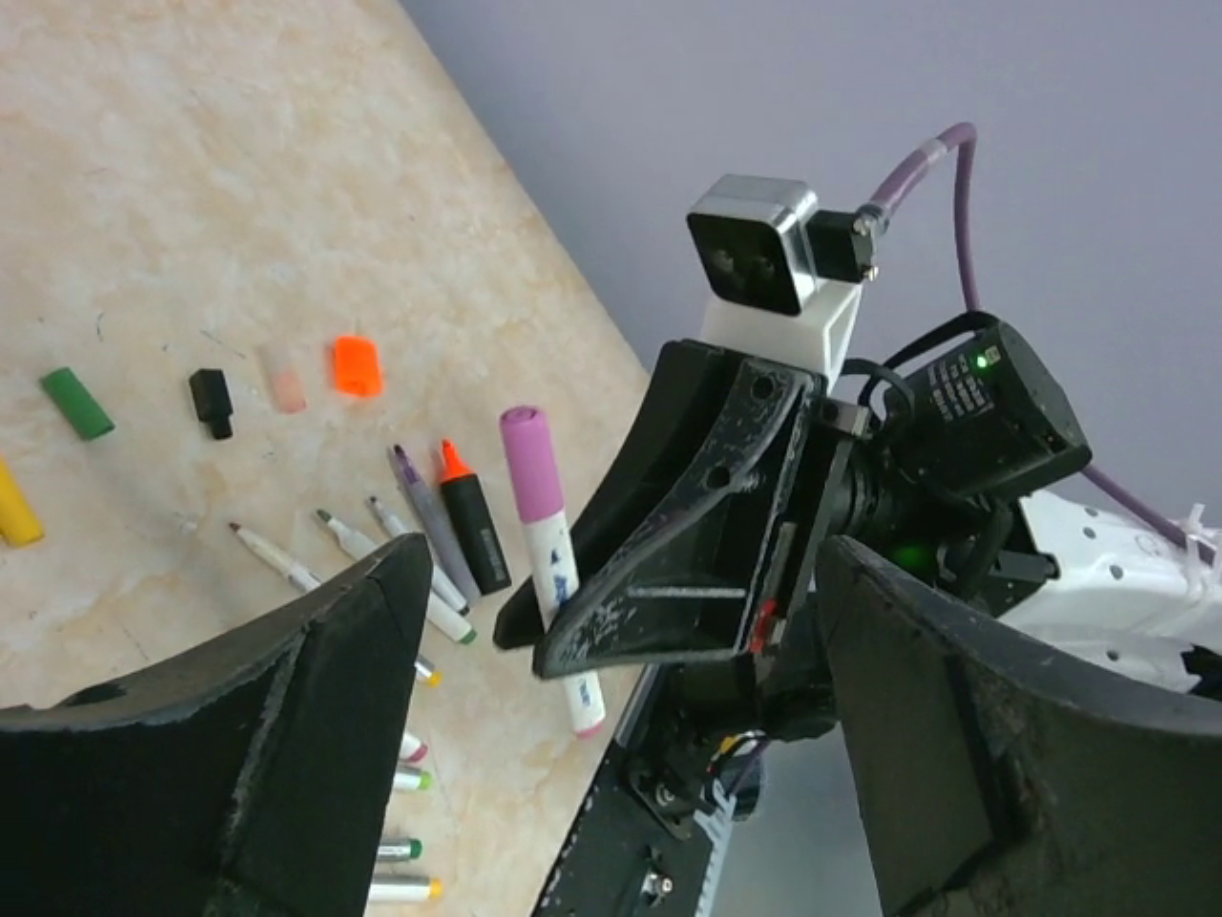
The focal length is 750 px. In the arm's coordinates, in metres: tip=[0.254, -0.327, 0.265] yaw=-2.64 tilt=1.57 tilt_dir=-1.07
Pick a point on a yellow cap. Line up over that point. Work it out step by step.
Yellow cap: at (20, 524)
Going straight down, the gripper lands at: (154, 795)
Gap right in the picture ≈ -0.085 m
Gap up in the picture ≈ 0.075 m
Picture right, in the arm's axes = (cos(yaw), sin(yaw)) = (cos(-2.64), sin(-2.64)) = (-0.877, -0.481)
Picture up, in the arm's axes = (-sin(yaw), cos(yaw)) = (0.481, -0.877)
Move = gap right · picture right + gap up · picture up = -0.085 · (-0.877, -0.481) + 0.075 · (0.481, -0.877) = (0.111, -0.025) m
New position = tip + move = (0.254, -0.327) + (0.111, -0.025) = (0.365, -0.352) m
Length of the move = √(0.111² + (-0.025)²) = 0.114 m
Lined up before the move (within 0.02 m)? 0.114 ≥ 0.02, so no
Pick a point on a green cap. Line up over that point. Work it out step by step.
Green cap: at (83, 411)
Going straight down, the gripper lands at: (154, 795)
Gap right in the picture ≈ -0.089 m
Gap up in the picture ≈ 0.132 m
Picture right, in the arm's axes = (cos(yaw), sin(yaw)) = (cos(-2.64), sin(-2.64)) = (-0.877, -0.481)
Picture up, in the arm's axes = (-sin(yaw), cos(yaw)) = (0.481, -0.877)
Move = gap right · picture right + gap up · picture up = -0.089 · (-0.877, -0.481) + 0.132 · (0.481, -0.877) = (0.142, -0.073) m
New position = tip + move = (0.254, -0.327) + (0.142, -0.073) = (0.396, -0.400) m
Length of the move = √(0.142² + (-0.073)²) = 0.160 m
Lined up before the move (within 0.02 m)? 0.160 ≥ 0.02, so no
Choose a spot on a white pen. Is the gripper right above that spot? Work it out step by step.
White pen: at (443, 612)
Going straight down, the gripper lands at: (154, 795)
Gap right in the picture ≈ 0.107 m
Gap up in the picture ≈ 0.119 m
Picture right, in the arm's axes = (cos(yaw), sin(yaw)) = (cos(-2.64), sin(-2.64)) = (-0.877, -0.481)
Picture up, in the arm's axes = (-sin(yaw), cos(yaw)) = (0.481, -0.877)
Move = gap right · picture right + gap up · picture up = 0.107 · (-0.877, -0.481) + 0.119 · (0.481, -0.877) = (-0.037, -0.156) m
New position = tip + move = (0.254, -0.327) + (-0.037, -0.156) = (0.217, -0.483) m
Length of the move = √((-0.037)² + (-0.156)²) = 0.160 m
Lined up (within 0.02 m)? 0.160 ≥ 0.02, so no
